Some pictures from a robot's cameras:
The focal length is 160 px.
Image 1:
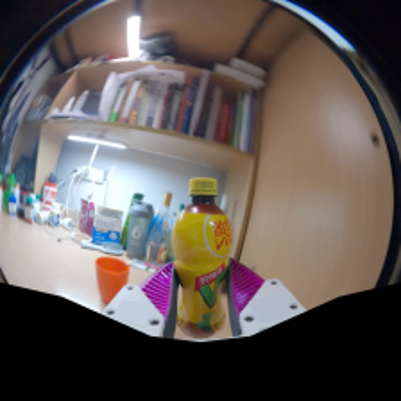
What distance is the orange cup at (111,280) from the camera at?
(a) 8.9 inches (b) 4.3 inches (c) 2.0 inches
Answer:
a
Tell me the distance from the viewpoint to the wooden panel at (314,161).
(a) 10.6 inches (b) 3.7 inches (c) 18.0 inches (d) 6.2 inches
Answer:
a
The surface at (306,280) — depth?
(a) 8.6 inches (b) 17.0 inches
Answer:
a
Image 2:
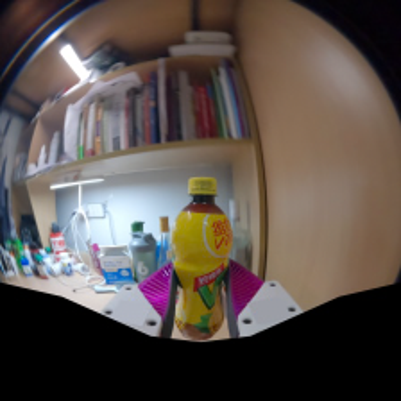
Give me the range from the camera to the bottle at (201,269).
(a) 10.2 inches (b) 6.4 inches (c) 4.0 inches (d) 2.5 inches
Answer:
c
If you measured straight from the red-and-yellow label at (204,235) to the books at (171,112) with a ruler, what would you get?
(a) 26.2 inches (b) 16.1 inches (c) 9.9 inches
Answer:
b
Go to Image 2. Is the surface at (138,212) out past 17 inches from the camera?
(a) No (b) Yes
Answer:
b
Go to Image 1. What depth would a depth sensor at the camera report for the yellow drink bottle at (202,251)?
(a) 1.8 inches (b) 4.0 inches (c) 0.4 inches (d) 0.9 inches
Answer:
b
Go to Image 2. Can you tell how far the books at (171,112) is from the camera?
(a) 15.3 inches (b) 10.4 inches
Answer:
a
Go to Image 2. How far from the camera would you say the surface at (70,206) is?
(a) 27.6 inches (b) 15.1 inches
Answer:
a
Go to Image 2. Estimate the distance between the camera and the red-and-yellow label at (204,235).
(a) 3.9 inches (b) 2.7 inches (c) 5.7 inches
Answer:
a
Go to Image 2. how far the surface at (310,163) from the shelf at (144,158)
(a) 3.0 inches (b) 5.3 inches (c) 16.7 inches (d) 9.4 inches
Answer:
c
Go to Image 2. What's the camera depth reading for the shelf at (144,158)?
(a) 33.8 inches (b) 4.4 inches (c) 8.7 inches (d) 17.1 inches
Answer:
d
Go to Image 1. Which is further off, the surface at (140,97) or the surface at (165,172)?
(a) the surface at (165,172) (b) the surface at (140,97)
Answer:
a
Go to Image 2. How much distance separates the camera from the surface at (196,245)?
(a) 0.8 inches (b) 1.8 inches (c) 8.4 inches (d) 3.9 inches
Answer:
d
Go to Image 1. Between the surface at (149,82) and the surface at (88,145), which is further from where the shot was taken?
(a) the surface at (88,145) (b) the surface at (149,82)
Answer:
a
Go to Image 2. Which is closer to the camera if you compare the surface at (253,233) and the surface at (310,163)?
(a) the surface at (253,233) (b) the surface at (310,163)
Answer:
b
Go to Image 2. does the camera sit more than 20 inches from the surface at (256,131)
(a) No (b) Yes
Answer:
a
